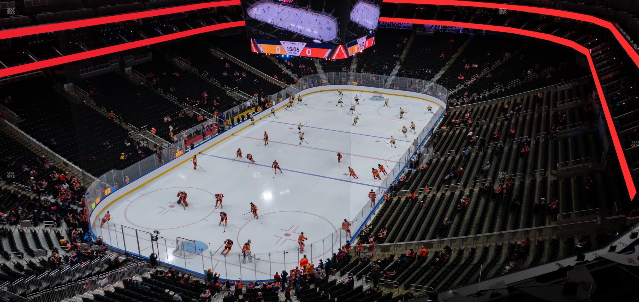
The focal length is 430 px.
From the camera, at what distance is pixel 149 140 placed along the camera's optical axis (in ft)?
92.8

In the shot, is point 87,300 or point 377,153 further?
point 377,153

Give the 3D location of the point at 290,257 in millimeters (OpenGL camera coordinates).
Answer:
(-1205, -4505, -18312)

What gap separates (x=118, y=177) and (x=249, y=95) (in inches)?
717

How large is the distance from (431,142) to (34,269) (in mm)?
21877

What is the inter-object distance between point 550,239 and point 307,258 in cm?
915

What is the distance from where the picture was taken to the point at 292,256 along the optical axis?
60.3 ft

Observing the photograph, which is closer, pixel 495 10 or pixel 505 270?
pixel 505 270

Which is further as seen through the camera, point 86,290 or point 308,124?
point 308,124

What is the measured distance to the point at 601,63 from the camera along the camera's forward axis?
2388 cm

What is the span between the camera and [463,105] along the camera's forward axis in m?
35.0

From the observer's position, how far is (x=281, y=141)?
32.1m

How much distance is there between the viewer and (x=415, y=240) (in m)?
17.6

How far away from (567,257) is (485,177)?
9.35 metres

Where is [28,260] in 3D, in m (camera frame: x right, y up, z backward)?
(-10.66, -4.02, -15.90)

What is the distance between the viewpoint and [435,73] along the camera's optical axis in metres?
44.1

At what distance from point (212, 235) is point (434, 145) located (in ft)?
49.3

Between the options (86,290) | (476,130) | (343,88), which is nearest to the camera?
(86,290)

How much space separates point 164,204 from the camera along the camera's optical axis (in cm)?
2295

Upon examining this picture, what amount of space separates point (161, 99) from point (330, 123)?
1340 cm

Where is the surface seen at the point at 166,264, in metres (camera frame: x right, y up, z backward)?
(-6.29, -4.67, -17.84)

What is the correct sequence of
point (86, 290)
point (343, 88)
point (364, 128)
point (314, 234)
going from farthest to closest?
point (343, 88), point (364, 128), point (314, 234), point (86, 290)

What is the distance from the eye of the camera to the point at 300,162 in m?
28.2
